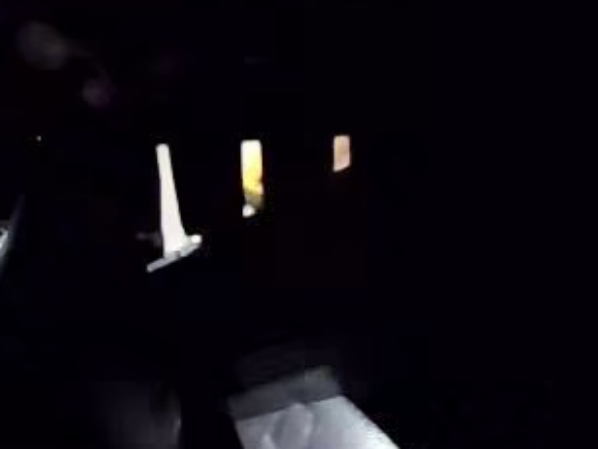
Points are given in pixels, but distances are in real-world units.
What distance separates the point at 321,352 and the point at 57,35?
0.217 ft

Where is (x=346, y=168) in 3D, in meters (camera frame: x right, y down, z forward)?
(0.006, -0.007, 0.083)

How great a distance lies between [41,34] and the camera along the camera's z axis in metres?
0.052

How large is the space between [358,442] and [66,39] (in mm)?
113

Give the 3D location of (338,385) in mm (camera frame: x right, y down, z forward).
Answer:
(7, 28, 104)

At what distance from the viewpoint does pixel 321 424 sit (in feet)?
0.423

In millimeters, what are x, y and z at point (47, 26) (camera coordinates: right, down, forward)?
(-23, -18, 51)

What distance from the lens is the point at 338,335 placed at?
0.324ft

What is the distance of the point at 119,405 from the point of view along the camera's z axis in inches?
2.53

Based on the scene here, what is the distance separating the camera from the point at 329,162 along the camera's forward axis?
0.082 m

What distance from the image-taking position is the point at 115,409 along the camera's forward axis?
0.210 ft

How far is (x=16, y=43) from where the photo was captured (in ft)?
0.171

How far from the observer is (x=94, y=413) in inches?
2.42

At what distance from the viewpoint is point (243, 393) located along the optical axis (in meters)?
0.097
